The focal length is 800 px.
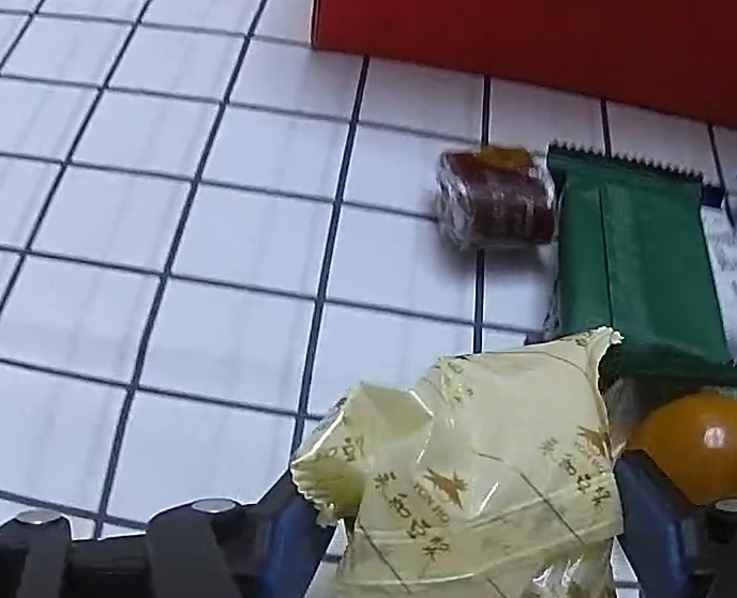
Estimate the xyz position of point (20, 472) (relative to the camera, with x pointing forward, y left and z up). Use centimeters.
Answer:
(19.4, 9.3, -4.5)

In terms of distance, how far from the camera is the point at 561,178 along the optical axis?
0.800ft

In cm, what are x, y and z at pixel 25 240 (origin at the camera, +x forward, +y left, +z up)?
(23.6, 10.8, 1.8)

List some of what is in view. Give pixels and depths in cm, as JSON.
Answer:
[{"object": "white checked cloth", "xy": [54, 161], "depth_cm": 25.5}, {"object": "orange ball-shaped sweet", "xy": [709, 444], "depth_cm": 18.6}, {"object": "pale yellow snack packet", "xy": [471, 514], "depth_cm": 12.8}, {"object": "brown wrapped snack", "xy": [494, 198], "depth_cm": 23.1}, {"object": "green bar", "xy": [633, 259], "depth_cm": 21.9}, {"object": "open red box", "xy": [653, 13], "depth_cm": 26.0}]

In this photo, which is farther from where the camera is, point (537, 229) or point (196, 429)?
point (537, 229)

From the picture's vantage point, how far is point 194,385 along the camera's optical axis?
21.5 cm

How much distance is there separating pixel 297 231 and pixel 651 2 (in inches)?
5.76

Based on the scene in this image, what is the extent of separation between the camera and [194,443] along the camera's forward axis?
0.206m

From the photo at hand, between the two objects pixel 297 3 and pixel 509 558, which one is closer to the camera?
pixel 509 558

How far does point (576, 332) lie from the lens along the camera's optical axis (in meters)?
0.202

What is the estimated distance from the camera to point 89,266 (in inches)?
9.17

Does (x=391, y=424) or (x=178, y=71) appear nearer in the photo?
(x=391, y=424)

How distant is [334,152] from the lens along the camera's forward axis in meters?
0.269

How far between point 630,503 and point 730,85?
0.219 metres

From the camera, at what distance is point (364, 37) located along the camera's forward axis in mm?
291

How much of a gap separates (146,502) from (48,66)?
0.175m

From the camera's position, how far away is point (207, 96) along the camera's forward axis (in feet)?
0.914
